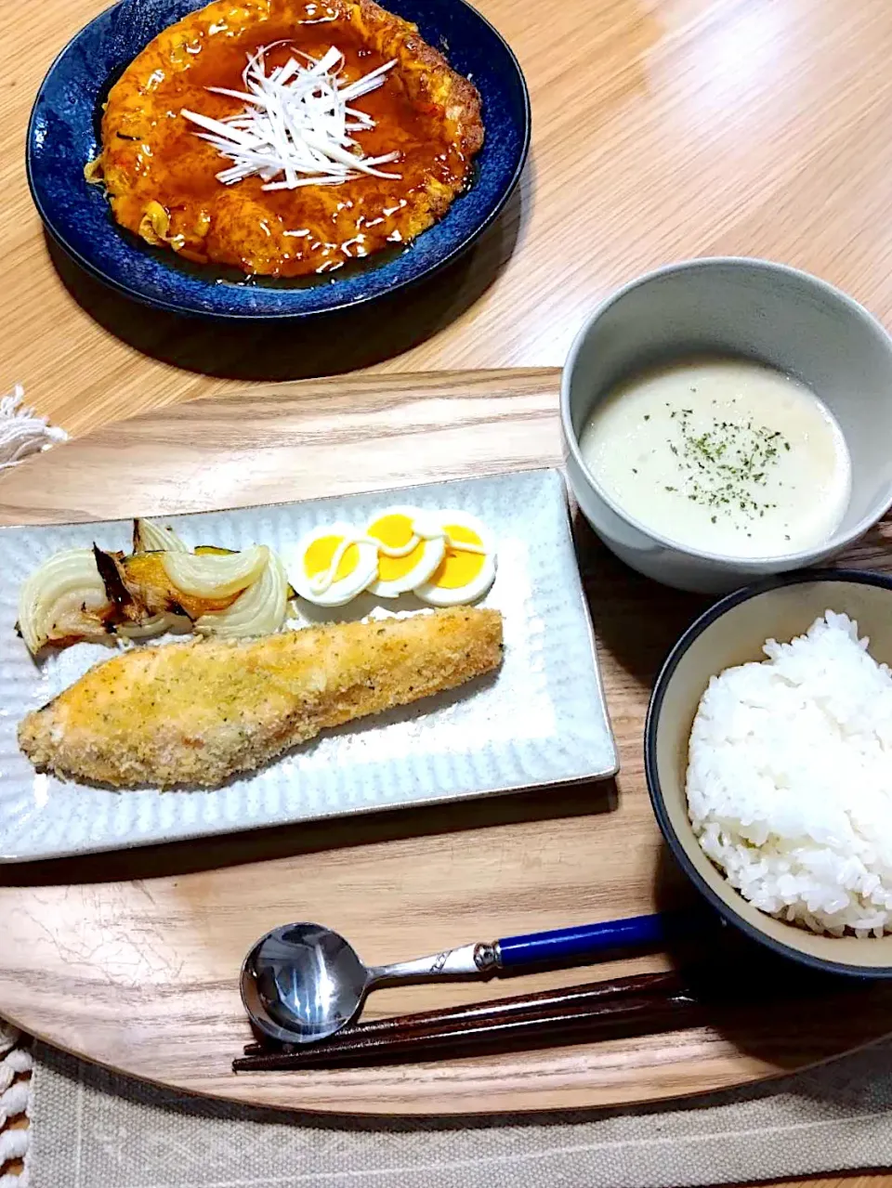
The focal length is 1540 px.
- Which is farther out, pixel (77,124) or the sliced boiled egg at pixel (461,562)? Answer in a sentence.
- Pixel (77,124) sits farther back.
- I'm wondering how far the sliced boiled egg at pixel (461,562) is from the metal spoon at pixel (341,984). Tell me briefly.
- Approximately 0.172 m.
- Find the real distance, not the image one, between the wooden chopstick at pixel (496,1026) and the breaded fish fillet at pixel (247,697). Answer in a sentence.
- That's roughly 0.155 m.
- So how far away from us is pixel (872,1020) in this picture? Tell me briefly.
- 0.539 m, roughly.
- The metal spoon — depth? Answer in a sentence.
- That's 0.547 m.
- how far pixel (514,855) from pixel (872,1020)
Tell me briefly.
- Approximately 0.138 m.
- What's the depth of the breaded fish fillet in this frame? Answer in a sentence.
- That's 0.591 m.
